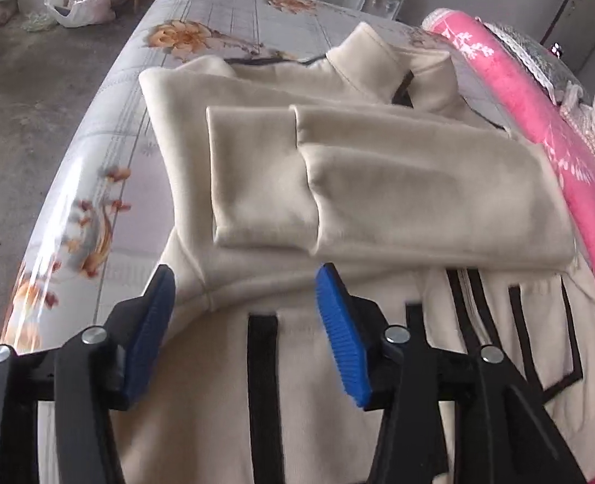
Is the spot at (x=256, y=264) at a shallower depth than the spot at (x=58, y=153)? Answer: yes
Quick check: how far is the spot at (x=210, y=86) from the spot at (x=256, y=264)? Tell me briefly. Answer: Roughly 15 cm.
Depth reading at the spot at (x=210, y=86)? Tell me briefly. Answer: Depth: 24 cm.
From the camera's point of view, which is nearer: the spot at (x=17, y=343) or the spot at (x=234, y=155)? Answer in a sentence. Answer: The spot at (x=17, y=343) is the nearer one.
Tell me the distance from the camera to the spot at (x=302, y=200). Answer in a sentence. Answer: Its depth is about 22 cm.
